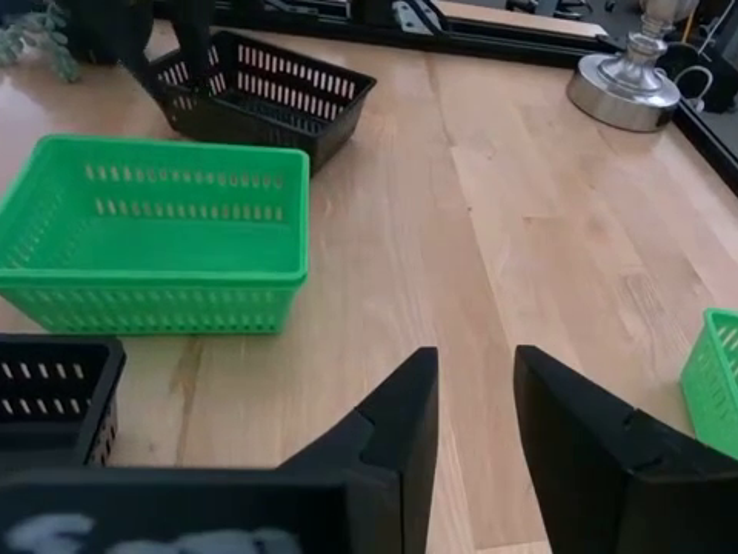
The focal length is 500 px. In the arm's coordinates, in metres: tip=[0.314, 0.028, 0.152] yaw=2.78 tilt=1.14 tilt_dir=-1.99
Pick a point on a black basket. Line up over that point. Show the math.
Black basket: pixel (22, 385)
Going straight down, the gripper lands: below the image
Gap right in the image ~ -0.171 m
Gap up in the image ~ 0.052 m
Image right, in the arm's axes = (cos(yaw), sin(yaw)) = (cos(2.78), sin(2.78)) = (-0.935, 0.354)
Image up, in the arm's axes = (-sin(yaw), cos(yaw)) = (-0.354, -0.935)
Move = gap right * image right + gap up * image up = -0.171 * (-0.935, 0.354) + 0.052 * (-0.354, -0.935) = (0.141, -0.109) m
Goal = tip + move = (0.314, 0.028) + (0.141, -0.109) = (0.455, -0.081) m
Distance to move = sqrt(0.141**2 + (-0.109)**2) = 0.178 m
Lined up before moving (within 0.02 m)? 0.178 >= 0.02, so no
